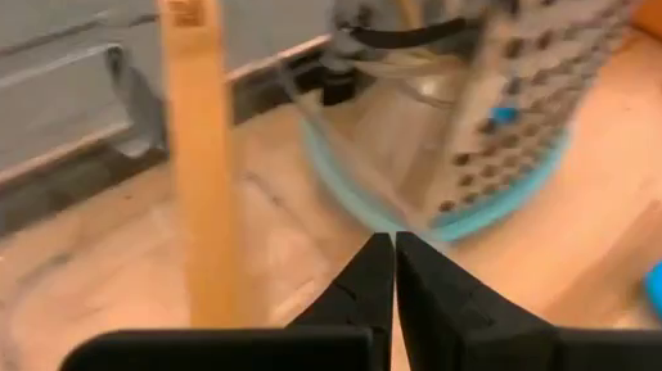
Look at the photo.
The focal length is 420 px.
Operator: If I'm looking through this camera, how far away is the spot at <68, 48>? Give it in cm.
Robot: It's about 31.0 cm away.
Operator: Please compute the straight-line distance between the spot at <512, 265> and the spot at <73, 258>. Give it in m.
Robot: About 0.230 m.
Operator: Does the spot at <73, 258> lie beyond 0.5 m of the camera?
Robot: No
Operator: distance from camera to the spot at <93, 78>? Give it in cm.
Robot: 29.0 cm from the camera.
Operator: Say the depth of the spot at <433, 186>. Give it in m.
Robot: I'd estimate 0.181 m.
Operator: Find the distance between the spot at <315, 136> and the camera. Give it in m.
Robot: Maybe 0.243 m.
